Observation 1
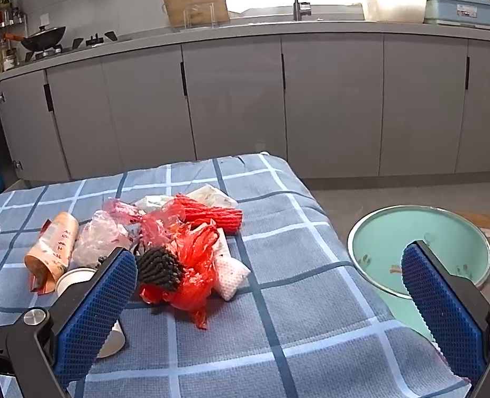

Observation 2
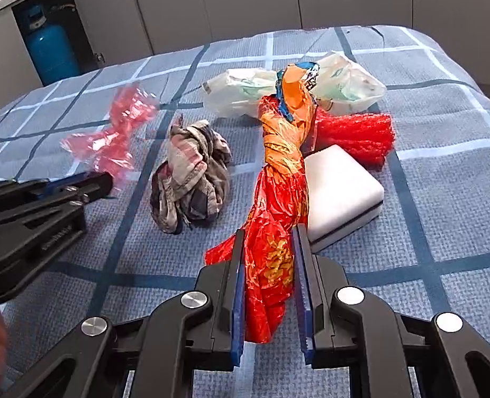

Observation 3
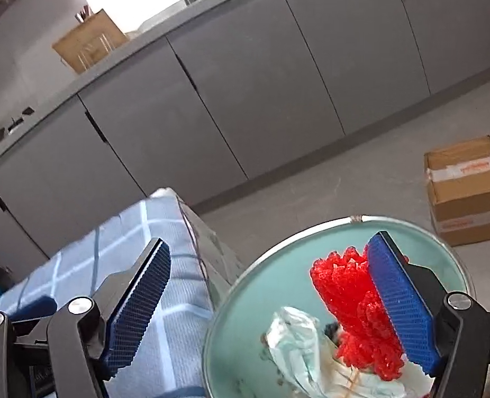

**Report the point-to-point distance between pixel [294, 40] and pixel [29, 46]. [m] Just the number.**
1.56

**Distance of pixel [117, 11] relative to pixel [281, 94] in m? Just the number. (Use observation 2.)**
1.65

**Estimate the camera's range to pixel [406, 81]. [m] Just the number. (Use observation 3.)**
1.08

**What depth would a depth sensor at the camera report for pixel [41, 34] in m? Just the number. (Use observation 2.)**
1.40

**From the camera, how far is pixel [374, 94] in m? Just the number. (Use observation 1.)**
1.24

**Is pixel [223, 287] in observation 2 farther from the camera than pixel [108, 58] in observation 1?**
no

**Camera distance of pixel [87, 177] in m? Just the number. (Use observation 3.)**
1.30

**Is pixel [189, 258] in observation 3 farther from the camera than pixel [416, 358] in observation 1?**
yes

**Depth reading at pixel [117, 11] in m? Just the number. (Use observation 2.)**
1.39

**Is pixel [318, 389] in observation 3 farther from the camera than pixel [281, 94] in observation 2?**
yes

